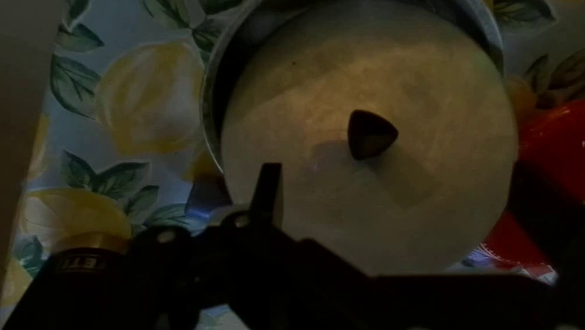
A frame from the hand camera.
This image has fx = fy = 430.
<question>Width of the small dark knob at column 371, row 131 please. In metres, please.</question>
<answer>0.021</answer>
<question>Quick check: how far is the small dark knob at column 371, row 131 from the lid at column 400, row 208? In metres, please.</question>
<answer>0.052</answer>
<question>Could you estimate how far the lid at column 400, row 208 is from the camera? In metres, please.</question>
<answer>0.210</answer>
